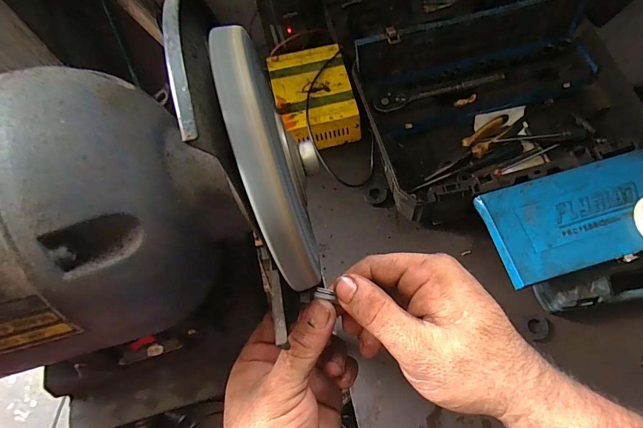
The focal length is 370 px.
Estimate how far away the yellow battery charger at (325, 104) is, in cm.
67.3
